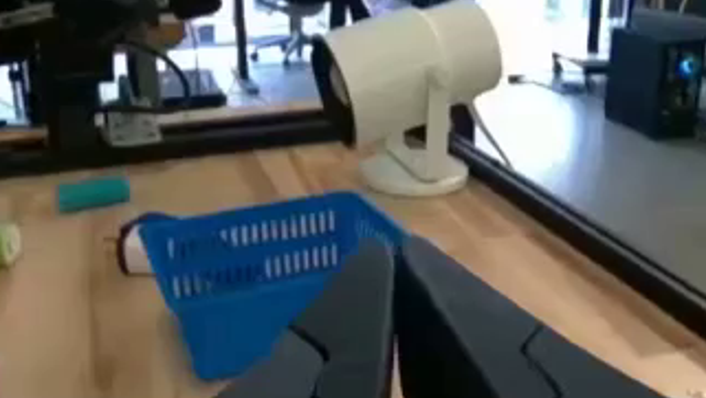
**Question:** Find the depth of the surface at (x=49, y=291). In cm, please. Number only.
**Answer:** 50.1

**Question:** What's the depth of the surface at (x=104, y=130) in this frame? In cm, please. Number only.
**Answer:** 74.1

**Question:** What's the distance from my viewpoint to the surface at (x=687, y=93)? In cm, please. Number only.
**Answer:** 320.6

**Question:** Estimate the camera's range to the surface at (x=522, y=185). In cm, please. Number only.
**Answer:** 64.3

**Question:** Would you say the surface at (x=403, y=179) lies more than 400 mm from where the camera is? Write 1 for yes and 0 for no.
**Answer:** 1

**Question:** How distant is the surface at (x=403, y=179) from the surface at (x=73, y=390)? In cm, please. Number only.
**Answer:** 35.7

